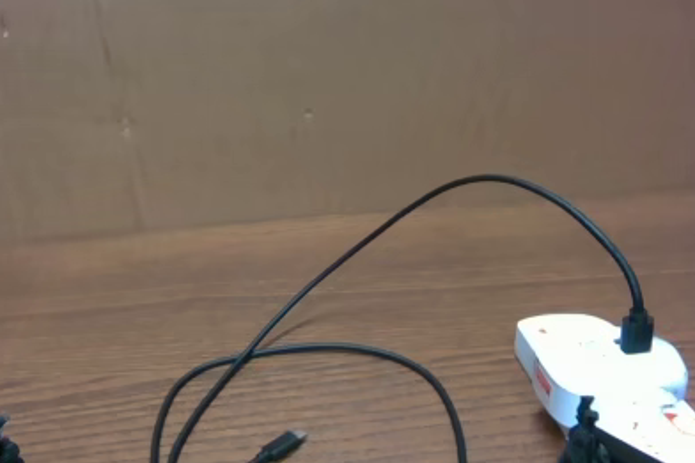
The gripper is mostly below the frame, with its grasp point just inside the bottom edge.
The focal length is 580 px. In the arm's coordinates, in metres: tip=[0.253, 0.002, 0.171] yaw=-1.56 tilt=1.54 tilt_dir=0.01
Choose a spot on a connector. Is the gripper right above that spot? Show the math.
Connector: at (635, 343)
Where the gripper would land: below the picture
Offset right in the picture ≈ 0.170 m
Offset up in the picture ≈ 0.169 m
Picture right, in the arm's axes = (cos(yaw), sin(yaw)) = (cos(-1.56), sin(-1.56)) = (0.011, -1.000)
Picture up, in the arm's axes = (-sin(yaw), cos(yaw)) = (1.000, 0.011)
Move = offset right × picture right + offset up × picture up = 0.170 × (0.011, -1.000) + 0.169 × (1.000, 0.011) = (0.171, -0.168) m
Target = tip + move = (0.253, 0.002) + (0.171, -0.168) = (0.424, -0.166) m
Length of the move = √(0.171² + (-0.168)²) = 0.240 m
Lined up (within 0.02 m)? 0.240 ≥ 0.02, so no
